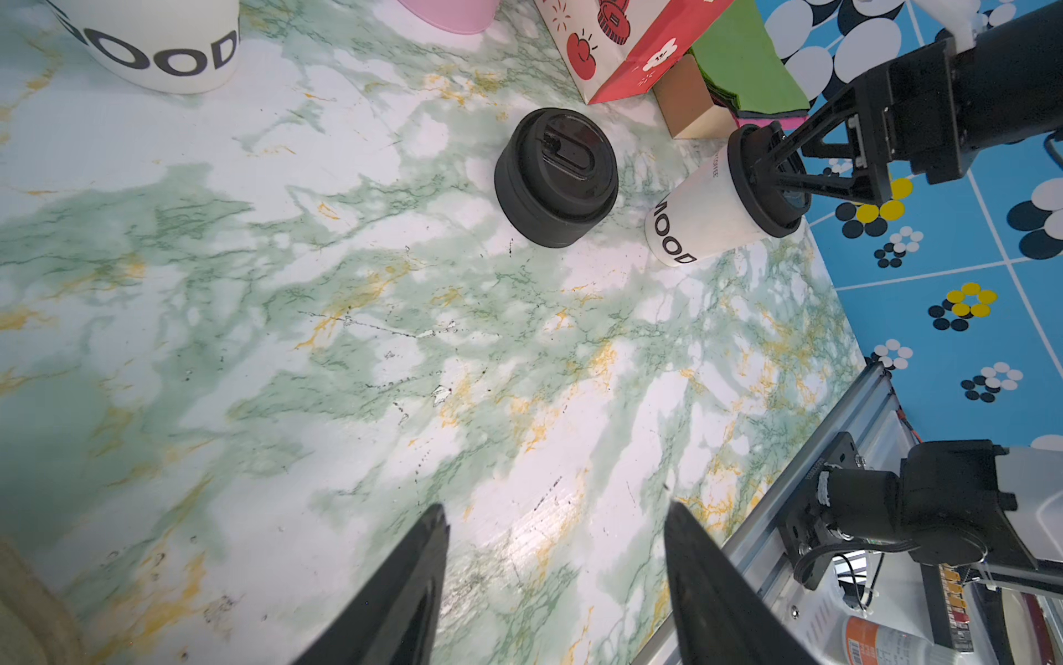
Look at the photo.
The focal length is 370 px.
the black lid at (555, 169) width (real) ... 4 in.
